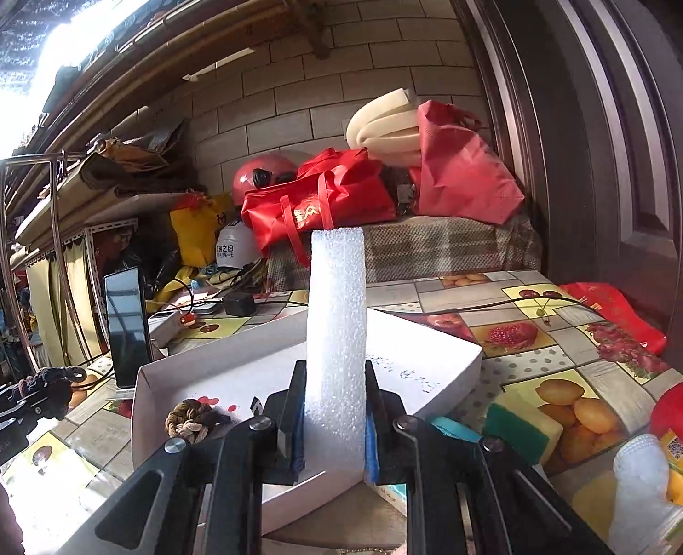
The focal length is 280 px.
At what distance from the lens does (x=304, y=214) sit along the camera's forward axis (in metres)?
0.70

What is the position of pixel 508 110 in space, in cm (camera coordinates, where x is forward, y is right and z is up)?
(62.3, 49.5, 50.3)

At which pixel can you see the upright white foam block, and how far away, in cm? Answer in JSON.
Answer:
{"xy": [337, 347], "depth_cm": 10.0}

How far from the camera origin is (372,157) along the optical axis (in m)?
0.77

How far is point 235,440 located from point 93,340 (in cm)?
126.7

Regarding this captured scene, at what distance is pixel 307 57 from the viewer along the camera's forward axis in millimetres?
904

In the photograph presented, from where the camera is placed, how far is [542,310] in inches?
14.32

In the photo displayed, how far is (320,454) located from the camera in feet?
0.26

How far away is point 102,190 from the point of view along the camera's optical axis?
2.003 ft

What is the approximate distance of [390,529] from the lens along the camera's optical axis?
0.399 ft

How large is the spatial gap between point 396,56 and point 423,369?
3.738 ft

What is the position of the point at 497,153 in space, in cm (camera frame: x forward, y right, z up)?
(76.7, 51.2, 41.3)

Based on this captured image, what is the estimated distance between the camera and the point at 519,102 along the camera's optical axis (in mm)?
575

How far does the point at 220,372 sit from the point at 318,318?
290 mm

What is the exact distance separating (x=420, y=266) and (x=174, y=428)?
63.1 cm

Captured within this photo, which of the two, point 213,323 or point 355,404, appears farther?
point 213,323

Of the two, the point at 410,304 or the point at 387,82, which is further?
the point at 387,82

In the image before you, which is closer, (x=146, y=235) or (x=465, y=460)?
(x=465, y=460)
